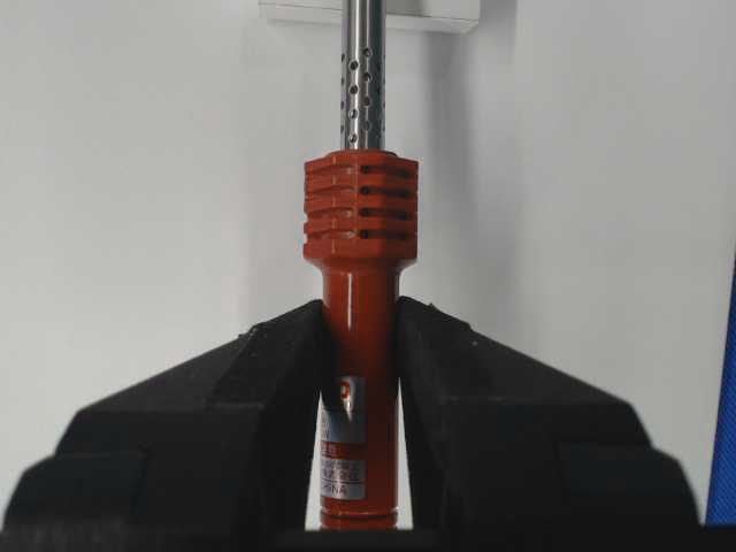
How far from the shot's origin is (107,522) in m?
0.067

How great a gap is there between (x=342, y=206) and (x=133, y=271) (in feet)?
0.284

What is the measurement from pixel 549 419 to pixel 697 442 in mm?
180

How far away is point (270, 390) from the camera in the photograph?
92 millimetres

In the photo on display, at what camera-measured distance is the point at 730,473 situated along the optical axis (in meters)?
0.237

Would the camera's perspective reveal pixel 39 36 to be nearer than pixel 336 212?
No

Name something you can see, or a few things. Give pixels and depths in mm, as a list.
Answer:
- orange-red ribbed handle (360,217): 151 mm

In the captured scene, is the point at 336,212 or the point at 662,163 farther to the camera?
the point at 662,163

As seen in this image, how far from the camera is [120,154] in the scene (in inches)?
8.18

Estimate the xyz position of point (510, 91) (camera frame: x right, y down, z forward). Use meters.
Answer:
(0.042, -0.057, 0.216)

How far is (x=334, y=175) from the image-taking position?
153 millimetres

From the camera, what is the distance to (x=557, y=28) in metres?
0.215

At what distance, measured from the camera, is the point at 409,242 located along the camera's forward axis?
155mm

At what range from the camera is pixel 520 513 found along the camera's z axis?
70 mm

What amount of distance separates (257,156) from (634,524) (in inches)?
6.43

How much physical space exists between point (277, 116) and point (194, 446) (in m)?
0.148

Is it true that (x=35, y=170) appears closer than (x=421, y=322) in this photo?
No

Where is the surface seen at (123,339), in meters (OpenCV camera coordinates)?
(-0.069, 0.015, 0.214)
